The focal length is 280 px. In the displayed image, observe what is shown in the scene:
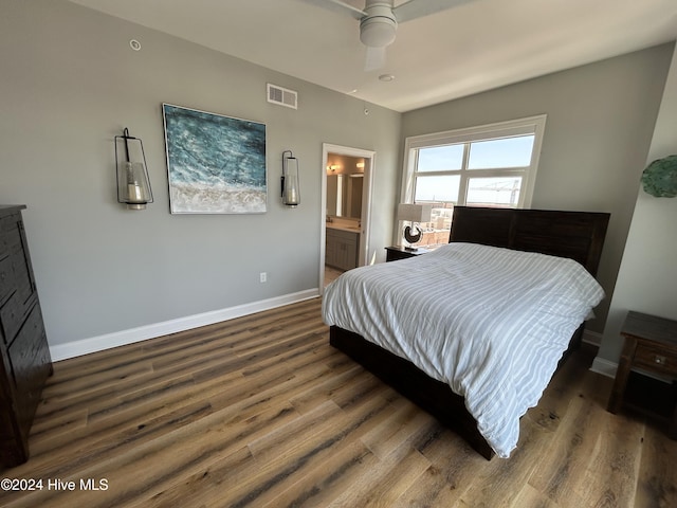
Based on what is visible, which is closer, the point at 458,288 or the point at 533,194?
the point at 458,288

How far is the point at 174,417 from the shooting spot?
1.78 metres

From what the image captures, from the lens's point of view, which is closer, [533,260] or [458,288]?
[458,288]

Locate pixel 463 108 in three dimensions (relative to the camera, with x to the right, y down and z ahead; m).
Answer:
(1.60, -1.86, 3.53)

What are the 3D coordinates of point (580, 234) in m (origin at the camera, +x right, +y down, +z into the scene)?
(2.27, -0.18, 2.59)

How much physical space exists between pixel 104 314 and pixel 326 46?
120 inches

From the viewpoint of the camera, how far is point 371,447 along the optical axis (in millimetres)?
1614

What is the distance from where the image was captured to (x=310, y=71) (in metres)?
2.91

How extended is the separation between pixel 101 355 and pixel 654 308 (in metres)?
4.53

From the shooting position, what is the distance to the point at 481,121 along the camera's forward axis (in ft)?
11.1

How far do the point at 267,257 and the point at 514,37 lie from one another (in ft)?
10.1

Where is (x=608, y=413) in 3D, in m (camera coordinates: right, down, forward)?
(1.86, 1.10, 1.91)

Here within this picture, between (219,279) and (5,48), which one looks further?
(219,279)

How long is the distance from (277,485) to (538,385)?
4.87 ft

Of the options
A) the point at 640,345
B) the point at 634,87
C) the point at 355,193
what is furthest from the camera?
the point at 355,193

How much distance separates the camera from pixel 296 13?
197 centimetres

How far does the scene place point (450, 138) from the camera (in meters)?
3.69

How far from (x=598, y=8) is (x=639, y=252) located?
5.78ft

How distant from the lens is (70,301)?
7.44 ft

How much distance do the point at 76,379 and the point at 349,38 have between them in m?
3.42

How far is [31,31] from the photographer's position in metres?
1.89

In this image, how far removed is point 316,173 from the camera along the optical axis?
3.48 m

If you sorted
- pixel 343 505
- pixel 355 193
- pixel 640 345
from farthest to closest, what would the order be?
1. pixel 355 193
2. pixel 640 345
3. pixel 343 505
